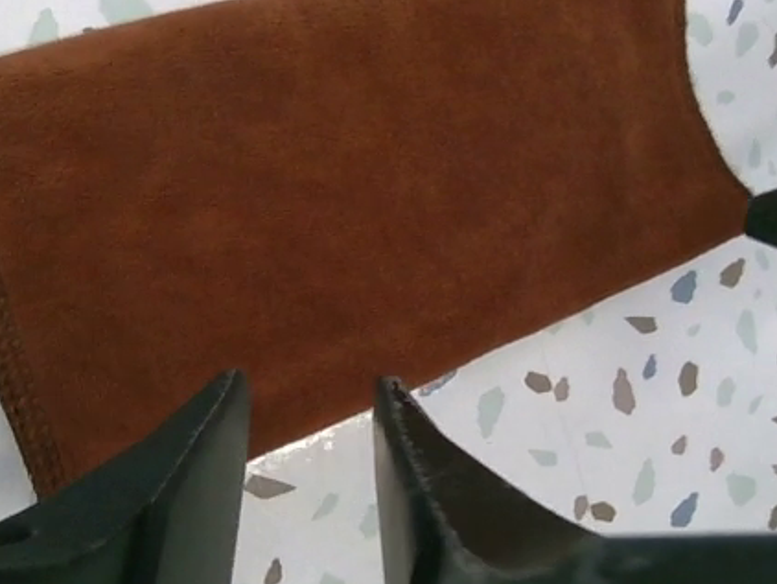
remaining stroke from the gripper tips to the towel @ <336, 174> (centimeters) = 11.3
